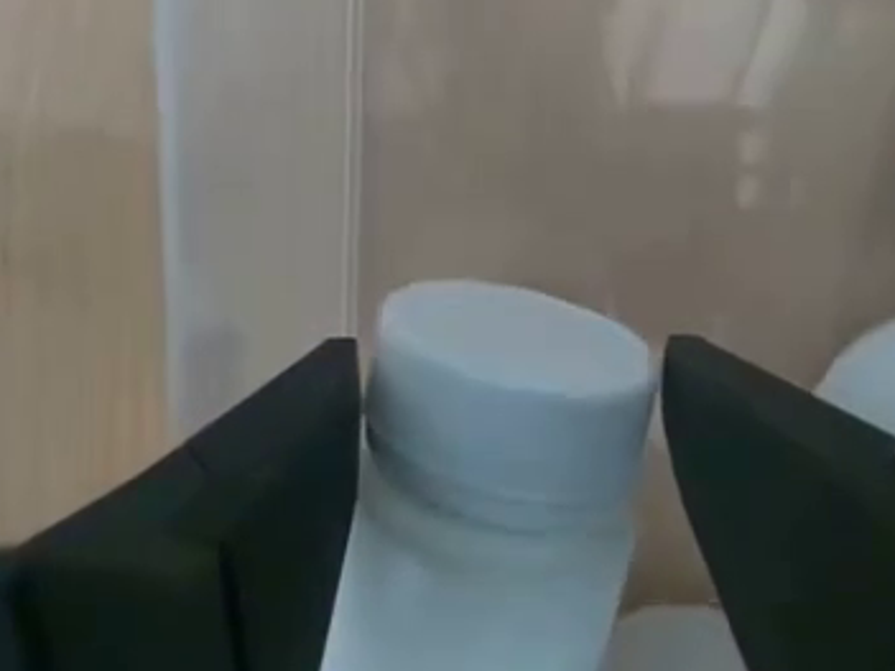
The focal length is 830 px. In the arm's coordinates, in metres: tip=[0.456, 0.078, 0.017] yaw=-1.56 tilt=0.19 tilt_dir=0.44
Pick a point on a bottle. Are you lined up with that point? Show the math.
Bottle: pixel (498, 463)
Going straight down, the gripper lands at: (502, 385)
Offset right in the picture ≈ -0.001 m
Offset up in the picture ≈ -0.004 m
Picture right, in the arm's axes = (cos(yaw), sin(yaw)) = (cos(-1.56), sin(-1.56)) = (0.011, -1.000)
Picture up, in the arm's axes = (-sin(yaw), cos(yaw)) = (1.000, 0.011)
Move = offset right × picture right + offset up × picture up = -0.001 × (0.011, -1.000) + (-0.004) × (1.000, 0.011) = (-0.004, 0.001) m
New position = tip + move = (0.456, 0.078) + (-0.004, 0.001) = (0.452, 0.079) m
Distance to move = √((-0.004)² + 0.001²) = 0.004 m
Lined up (within 0.02 m)? 0.004 < 0.02, so yes
